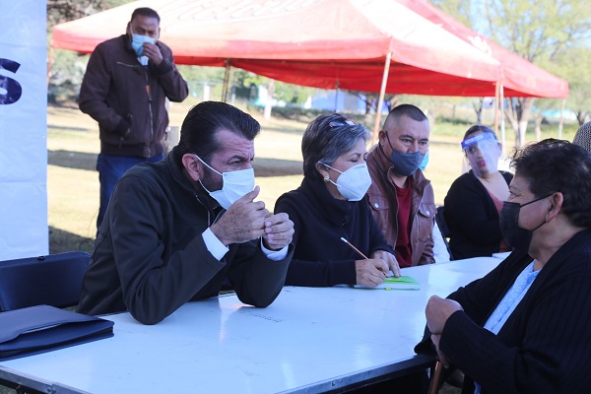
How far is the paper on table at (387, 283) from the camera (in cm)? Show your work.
Opposite edges: (353, 285), (418, 285)
Physical size ≈ 27.8 cm
Size in the image = 418 − 353 = 65 px
Focal length ≈ 760 px
Distance = focal length × physical size ÷ size in the image = 760 × 27.8 ÷ 65 = 325.0 cm
